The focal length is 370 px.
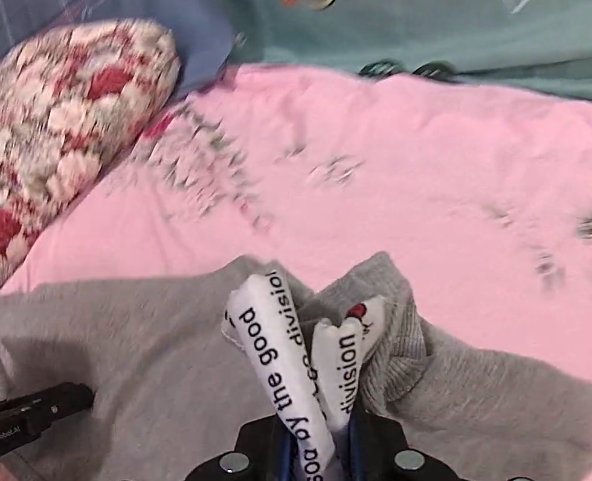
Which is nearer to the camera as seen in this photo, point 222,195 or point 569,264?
point 569,264

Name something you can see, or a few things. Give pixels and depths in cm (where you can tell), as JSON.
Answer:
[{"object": "white printed band", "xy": [267, 350]}, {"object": "ribbed cuff", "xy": [388, 338]}, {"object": "pants", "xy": [135, 350], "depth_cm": 24.7}]

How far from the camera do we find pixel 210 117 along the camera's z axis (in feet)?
1.703

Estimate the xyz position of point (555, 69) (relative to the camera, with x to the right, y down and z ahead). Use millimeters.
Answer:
(342, -253, 382)

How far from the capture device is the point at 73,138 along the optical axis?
1.459ft

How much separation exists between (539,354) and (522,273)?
0.075 metres

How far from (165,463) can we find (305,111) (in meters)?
0.415

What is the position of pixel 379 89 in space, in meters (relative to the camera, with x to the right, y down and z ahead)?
(0.104, -0.202, 0.456)

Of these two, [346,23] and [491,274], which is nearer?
[491,274]

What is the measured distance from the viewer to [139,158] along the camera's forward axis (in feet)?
1.611

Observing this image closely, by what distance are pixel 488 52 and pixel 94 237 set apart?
1.816 feet

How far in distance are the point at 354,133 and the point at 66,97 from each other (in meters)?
0.419

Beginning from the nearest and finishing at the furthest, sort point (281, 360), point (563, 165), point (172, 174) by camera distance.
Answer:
point (281, 360), point (563, 165), point (172, 174)

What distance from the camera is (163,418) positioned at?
0.211m

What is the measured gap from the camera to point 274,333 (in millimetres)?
96

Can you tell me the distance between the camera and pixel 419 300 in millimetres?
264

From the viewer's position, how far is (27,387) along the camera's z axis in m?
0.240

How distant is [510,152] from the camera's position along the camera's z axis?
0.359m
